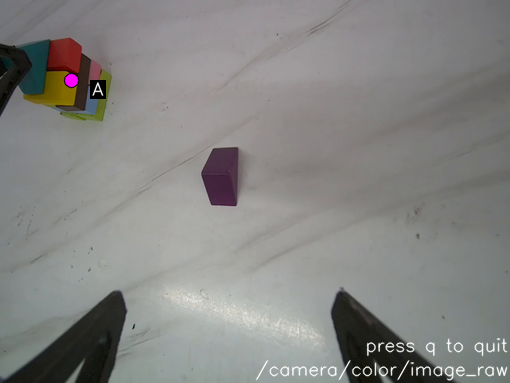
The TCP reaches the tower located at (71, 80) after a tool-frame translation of 16.9 cm to the left, 7.4 cm up and 19.8 cm forward.
